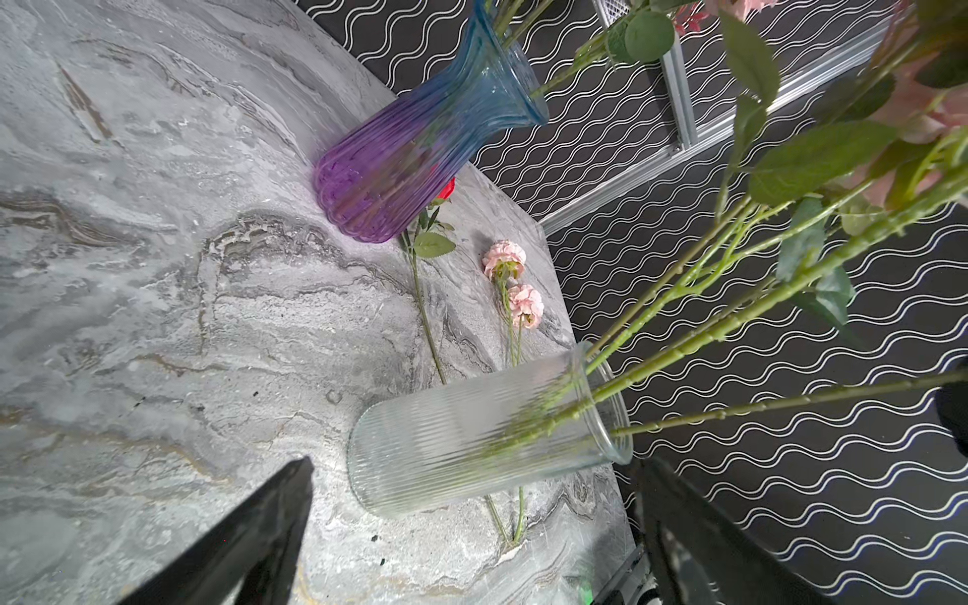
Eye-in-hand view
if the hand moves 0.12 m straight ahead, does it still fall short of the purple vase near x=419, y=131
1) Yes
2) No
1
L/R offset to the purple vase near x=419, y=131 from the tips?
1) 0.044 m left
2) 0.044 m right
1
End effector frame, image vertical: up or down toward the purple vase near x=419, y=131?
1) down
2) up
2
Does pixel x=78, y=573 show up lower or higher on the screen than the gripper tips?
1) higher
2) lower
2
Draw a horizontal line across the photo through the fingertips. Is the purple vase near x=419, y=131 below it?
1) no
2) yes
1
